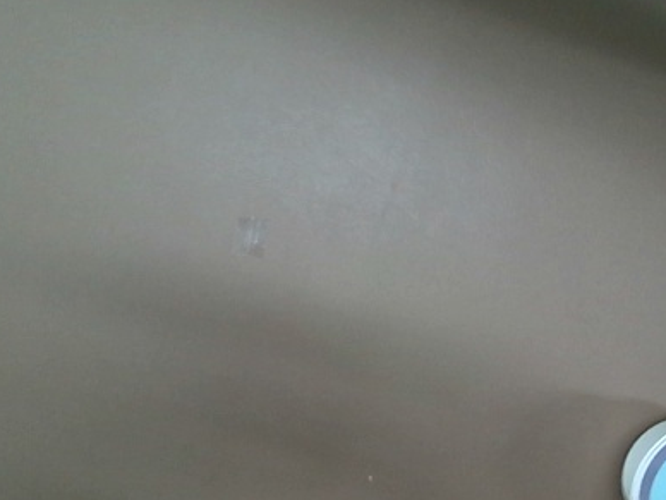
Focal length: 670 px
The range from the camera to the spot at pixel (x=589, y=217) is 510 millimeters.
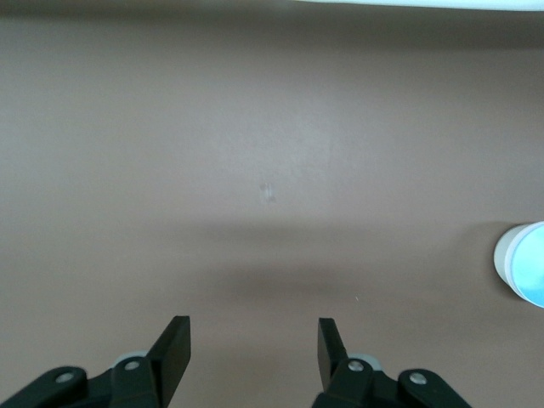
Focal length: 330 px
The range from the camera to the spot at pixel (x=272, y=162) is 491 millimeters.
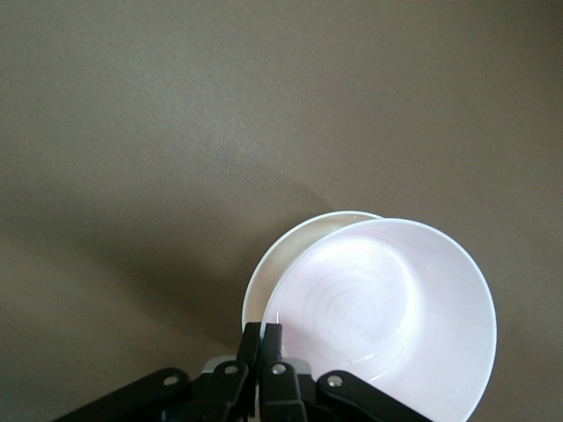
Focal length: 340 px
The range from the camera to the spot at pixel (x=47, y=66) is 189 millimeters.
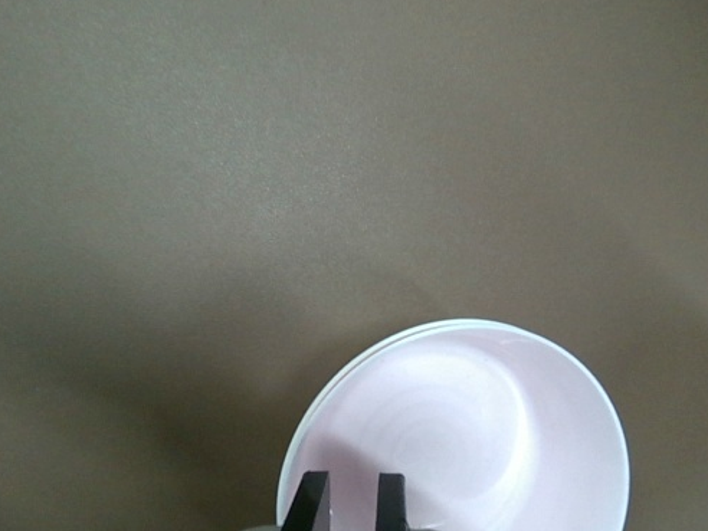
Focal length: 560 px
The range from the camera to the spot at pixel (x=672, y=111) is 234 millimeters.
